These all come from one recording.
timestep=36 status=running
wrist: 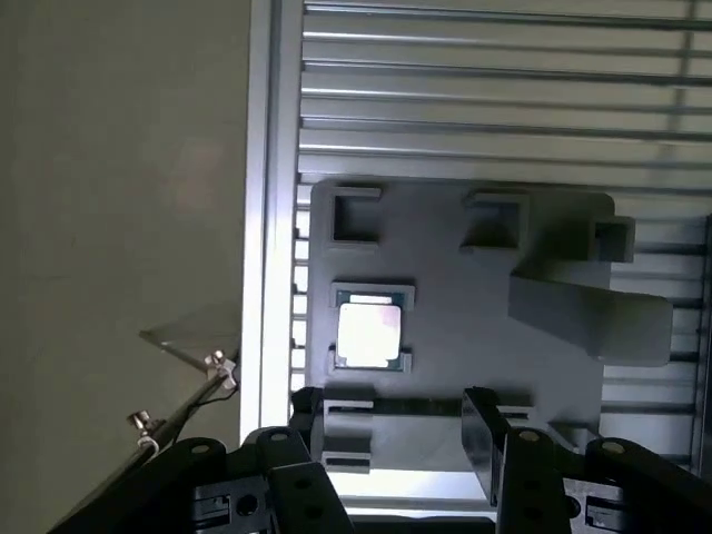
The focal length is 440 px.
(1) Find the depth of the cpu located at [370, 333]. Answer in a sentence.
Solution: Relative to the camera, the cpu located at [370, 333] sits at a depth of 297 mm.
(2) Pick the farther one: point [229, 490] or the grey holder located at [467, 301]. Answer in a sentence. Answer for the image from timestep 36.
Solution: Of point [229, 490] and the grey holder located at [467, 301], the one with the larger depth is the grey holder located at [467, 301].
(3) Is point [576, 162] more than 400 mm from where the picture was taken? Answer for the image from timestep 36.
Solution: No.
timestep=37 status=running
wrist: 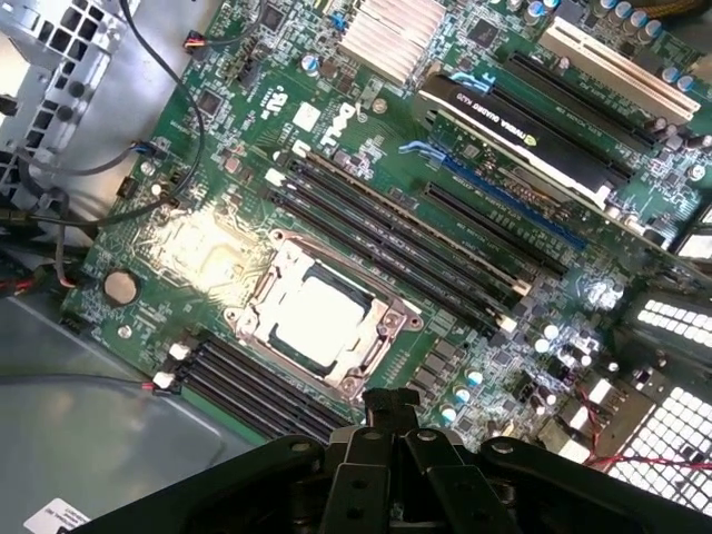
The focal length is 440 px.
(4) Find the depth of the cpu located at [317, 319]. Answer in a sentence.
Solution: The distance from the camera to the cpu located at [317, 319] is 254 mm.
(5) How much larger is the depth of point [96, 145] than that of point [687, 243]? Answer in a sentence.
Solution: Measured from the camera, point [96, 145] sits behind point [687, 243] by 45 mm.
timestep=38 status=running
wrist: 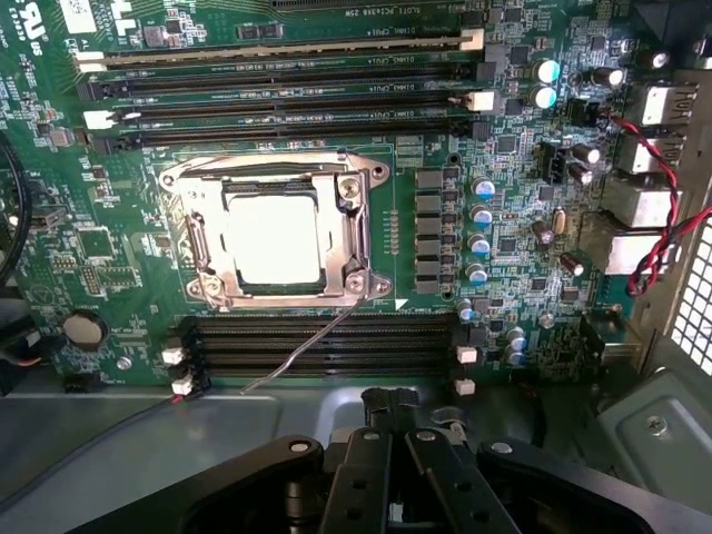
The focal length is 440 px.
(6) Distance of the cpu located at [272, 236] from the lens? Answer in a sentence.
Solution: Measured from the camera, the cpu located at [272, 236] is 200 mm away.
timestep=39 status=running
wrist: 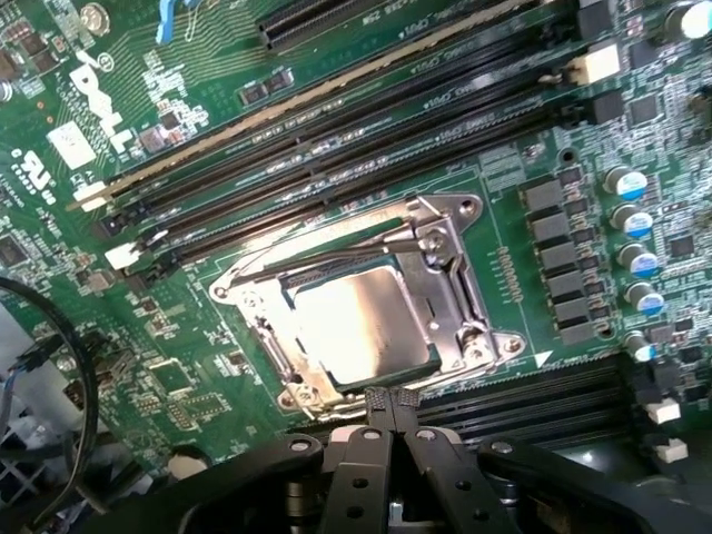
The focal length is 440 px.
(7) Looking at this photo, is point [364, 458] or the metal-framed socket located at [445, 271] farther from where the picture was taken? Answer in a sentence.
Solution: Of point [364, 458] and the metal-framed socket located at [445, 271], the more distant from the viewpoint is the metal-framed socket located at [445, 271].
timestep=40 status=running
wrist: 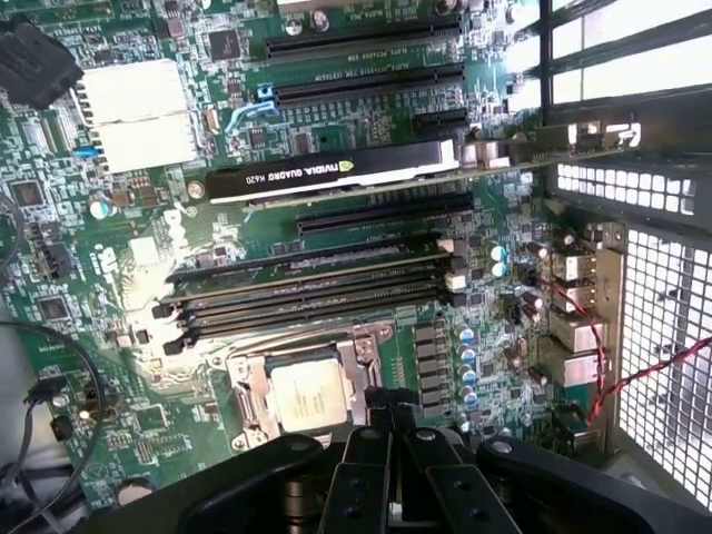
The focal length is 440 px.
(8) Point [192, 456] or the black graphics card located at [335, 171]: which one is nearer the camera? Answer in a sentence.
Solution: In the depth comparison of point [192, 456] and the black graphics card located at [335, 171], the closer one is the black graphics card located at [335, 171].
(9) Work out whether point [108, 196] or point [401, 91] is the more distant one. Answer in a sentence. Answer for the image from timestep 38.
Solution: In terms of distance to the camera, between point [108, 196] and point [401, 91] the larger belongs to point [108, 196].
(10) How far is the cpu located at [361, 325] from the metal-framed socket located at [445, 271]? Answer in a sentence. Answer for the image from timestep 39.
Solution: The segment joining the cpu located at [361, 325] and the metal-framed socket located at [445, 271] has a length of 35 mm.
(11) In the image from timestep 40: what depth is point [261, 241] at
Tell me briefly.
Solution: Point [261, 241] lies at roughly 227 mm from the camera.
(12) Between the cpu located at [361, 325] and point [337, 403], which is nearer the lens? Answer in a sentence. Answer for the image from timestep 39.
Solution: Of point [337, 403] and the cpu located at [361, 325], the shallower in depth is the cpu located at [361, 325].
